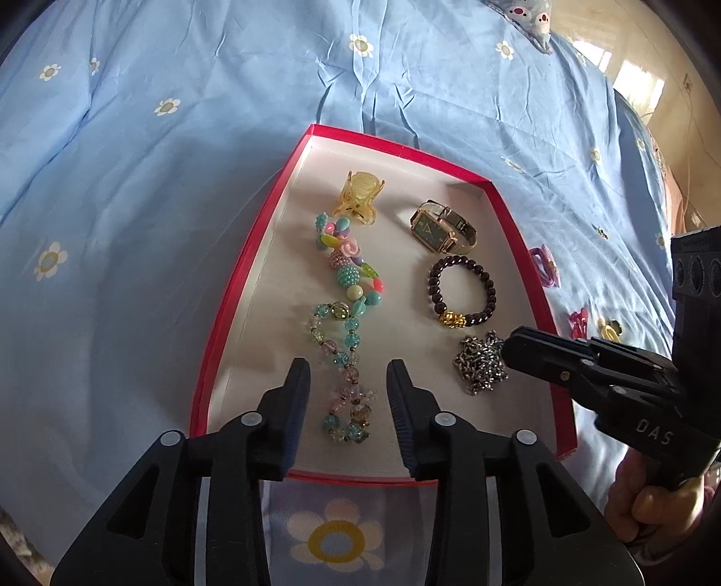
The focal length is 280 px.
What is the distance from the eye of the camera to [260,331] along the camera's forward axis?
0.472 ft

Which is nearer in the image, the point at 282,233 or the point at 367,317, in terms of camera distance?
the point at 367,317

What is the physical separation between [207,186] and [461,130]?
0.410 m

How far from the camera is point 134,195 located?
0.203 m

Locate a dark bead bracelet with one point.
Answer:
[490, 288]

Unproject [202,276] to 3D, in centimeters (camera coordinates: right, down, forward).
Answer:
(-9.1, -1.3, 15.8)

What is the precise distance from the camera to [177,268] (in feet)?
0.518

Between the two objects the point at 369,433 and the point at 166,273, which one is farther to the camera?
the point at 166,273

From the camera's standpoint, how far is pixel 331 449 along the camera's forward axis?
11.7 centimetres

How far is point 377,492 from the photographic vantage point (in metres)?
0.110

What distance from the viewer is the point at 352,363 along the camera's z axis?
5.62 inches

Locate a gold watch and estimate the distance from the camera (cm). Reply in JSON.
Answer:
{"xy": [444, 227], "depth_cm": 19.7}

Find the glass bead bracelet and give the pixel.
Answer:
[344, 355]

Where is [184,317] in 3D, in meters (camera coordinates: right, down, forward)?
(-0.093, 0.012, 0.141)

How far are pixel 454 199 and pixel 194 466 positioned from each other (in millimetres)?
302

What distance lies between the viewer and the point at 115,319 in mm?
141

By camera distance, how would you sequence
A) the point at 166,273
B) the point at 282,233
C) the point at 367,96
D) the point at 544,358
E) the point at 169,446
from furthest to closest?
the point at 367,96 → the point at 282,233 → the point at 166,273 → the point at 544,358 → the point at 169,446

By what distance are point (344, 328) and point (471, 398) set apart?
0.088m

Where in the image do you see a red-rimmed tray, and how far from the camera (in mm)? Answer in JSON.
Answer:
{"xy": [235, 288], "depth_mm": 128}

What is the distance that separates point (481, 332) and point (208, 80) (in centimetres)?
51.2

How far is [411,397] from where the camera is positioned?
0.088 metres

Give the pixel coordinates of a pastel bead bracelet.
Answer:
[349, 270]
